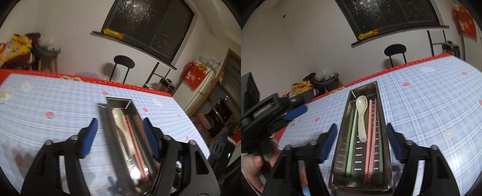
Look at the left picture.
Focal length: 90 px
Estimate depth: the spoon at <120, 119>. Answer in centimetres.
26.7 centimetres
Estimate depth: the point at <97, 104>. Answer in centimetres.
30.2 centimetres
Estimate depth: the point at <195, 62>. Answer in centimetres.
131.5 centimetres
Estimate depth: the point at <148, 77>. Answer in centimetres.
148.1 centimetres
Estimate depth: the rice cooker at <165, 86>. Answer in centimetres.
123.5 centimetres
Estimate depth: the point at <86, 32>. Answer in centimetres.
79.2 centimetres
